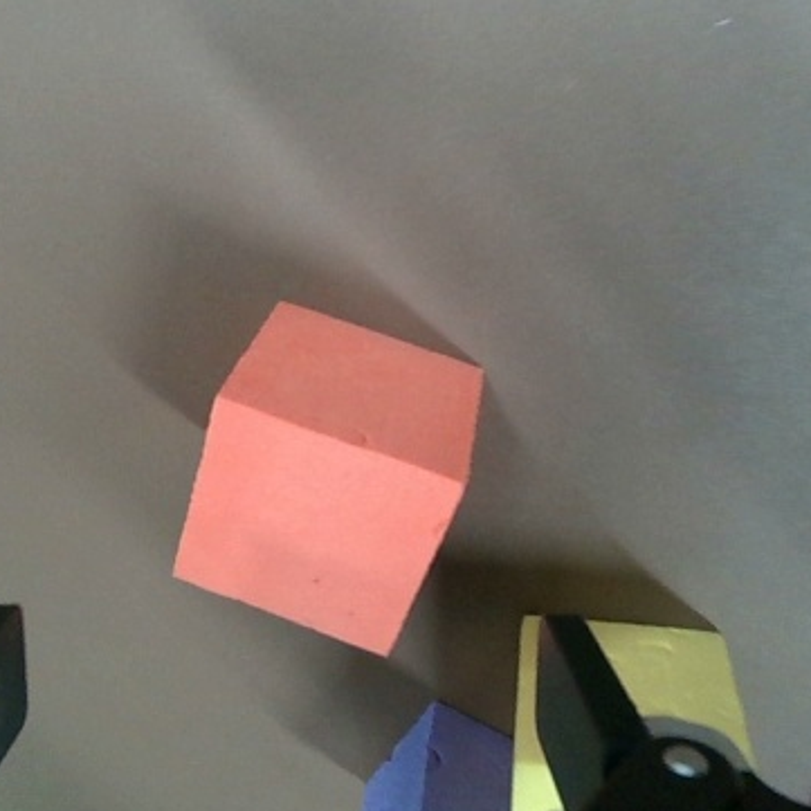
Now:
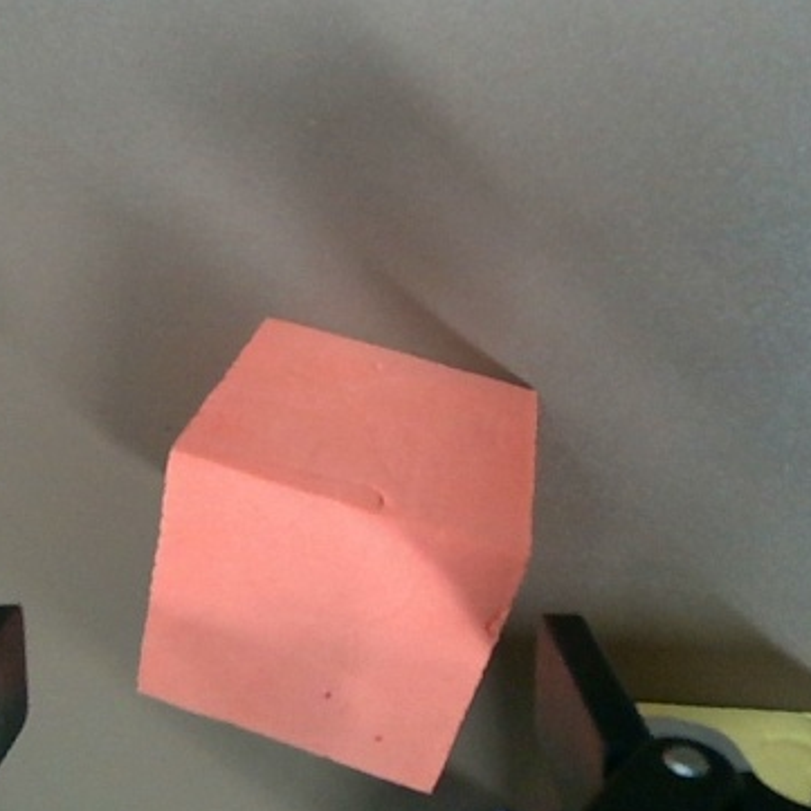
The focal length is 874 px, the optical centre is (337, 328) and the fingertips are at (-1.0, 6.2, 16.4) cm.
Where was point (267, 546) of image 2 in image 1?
[280, 469]
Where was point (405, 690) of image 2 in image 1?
[372, 580]
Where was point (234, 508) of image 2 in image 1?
[258, 440]
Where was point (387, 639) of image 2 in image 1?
[362, 542]
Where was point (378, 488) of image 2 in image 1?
[363, 431]
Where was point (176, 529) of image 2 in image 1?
[214, 454]
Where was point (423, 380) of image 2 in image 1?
[398, 356]
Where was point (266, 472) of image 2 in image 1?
[282, 415]
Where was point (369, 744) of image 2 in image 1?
[343, 618]
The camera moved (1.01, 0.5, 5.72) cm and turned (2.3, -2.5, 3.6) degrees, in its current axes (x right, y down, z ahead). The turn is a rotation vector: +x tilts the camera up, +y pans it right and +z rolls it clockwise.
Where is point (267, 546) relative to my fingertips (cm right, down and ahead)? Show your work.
In image 1: (280, 469)
Lens distortion: small
With the camera's turn undone = (280, 469) rotated by (-2.3, 2.5, -3.6) degrees = (328, 507)
Parallax in x = 328 - 267 = 61 px
Pixels from centre = 328 - 337 = -9 px
Depth = (focal length * move right - pixels from centre * move ahead) / parallax = (874 * 1.01 - (-9) * 5.72) / 61 = (882.74 - (-51.48)) / 61 = 934.22 / 61 = 15.3 cm
Right of the camera = (x - centre x) * depth / focal length = (267 - 337) * 15.3 / 874 = -1.2 cm
Down from the camera = (y - centre y) * depth / focal length = (546 - 328) * 15.3 / 874 = 3.8 cm
Offset = (right, down, depth) - fingertips = (-1.2, 3.8, 15.3) - (-1.0, 6.2, 16.4) = (-0.2, -2.4, -1.1) cm
Between the fingers? no
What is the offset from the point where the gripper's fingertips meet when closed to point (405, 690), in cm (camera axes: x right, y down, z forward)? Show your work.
In image 1: (372, 580)
Lens distortion: small
With the camera's turn undone = (372, 580) rotated by (-2.3, 2.5, -3.6) degrees = (428, 615)
Parallax in y = 615 - 690 = -75 px
Pixels from centre = 615 - 328 = 287 px
Depth = (focal length * move down - pixels from centre * move ahead) / parallax = (874 * 0.5 - 287 * 5.72) / (-75) = (437 - 1641.64) / (-75) = -1204.64 / (-75) = 16.1 cm
Right of the camera = (x - centre x) * depth / focal length = (405 - 337) * 16.1 / 874 = 1.3 cm
Down from the camera = (y - centre y) * depth / focal length = (690 - 328) * 16.1 / 874 = 6.7 cm
Offset = (right, down, depth) - fingertips = (1.3, 6.7, 16.1) - (-1.0, 6.2, 16.4) = (2.3, 0.5, -0.3) cm
Between the fingers? maybe
